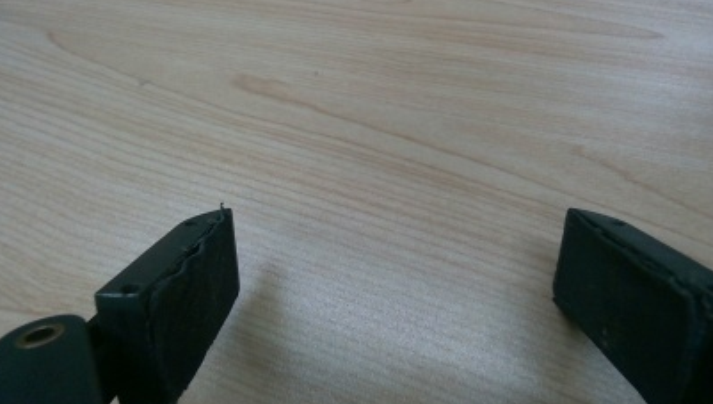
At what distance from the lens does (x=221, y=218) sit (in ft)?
0.28

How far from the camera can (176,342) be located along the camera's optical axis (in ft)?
0.21

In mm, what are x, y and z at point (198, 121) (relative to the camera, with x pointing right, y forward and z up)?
(-55, 135, 28)

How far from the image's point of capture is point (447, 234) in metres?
0.11

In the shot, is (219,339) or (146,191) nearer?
(219,339)

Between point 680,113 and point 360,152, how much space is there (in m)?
0.10

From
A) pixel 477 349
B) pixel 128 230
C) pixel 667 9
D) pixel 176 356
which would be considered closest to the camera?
pixel 176 356

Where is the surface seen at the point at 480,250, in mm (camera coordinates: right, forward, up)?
(35, 106, -13)

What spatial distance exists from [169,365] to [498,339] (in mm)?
74

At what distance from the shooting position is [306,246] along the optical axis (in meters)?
0.11

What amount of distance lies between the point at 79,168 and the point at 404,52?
0.12 metres

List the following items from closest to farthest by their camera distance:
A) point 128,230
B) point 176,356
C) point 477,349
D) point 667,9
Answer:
point 176,356, point 477,349, point 128,230, point 667,9

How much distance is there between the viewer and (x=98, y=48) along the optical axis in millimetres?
157

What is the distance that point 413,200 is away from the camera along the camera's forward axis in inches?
4.52

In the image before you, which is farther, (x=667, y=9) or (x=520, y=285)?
(x=667, y=9)

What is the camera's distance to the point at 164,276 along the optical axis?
2.50 inches

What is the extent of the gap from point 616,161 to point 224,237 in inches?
4.47

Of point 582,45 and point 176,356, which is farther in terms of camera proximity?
point 582,45

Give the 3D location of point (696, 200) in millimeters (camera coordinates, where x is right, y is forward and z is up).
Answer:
(97, 108, 1)

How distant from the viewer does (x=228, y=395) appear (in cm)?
9.5

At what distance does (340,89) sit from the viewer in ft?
0.45

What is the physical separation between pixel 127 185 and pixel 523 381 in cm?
12.9
